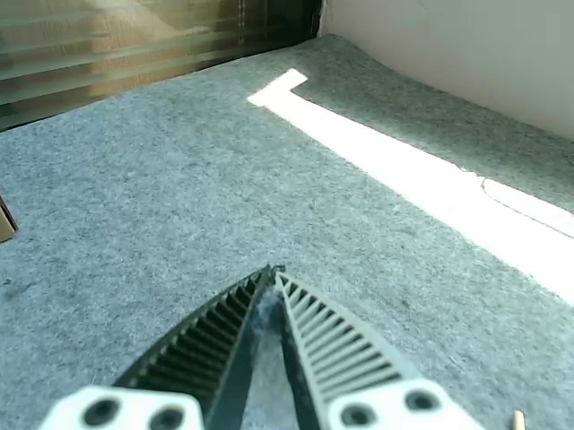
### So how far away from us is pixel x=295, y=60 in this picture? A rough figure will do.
Estimated at 0.50 meters.

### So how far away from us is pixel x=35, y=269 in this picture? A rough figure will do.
Estimated at 0.25 meters.

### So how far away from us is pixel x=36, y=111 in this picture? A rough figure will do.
Estimated at 0.41 meters.

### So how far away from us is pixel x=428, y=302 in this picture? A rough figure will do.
Estimated at 0.25 meters.

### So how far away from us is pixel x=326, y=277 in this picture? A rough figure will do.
Estimated at 0.26 meters.

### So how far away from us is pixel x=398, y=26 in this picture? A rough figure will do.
Estimated at 0.49 meters.

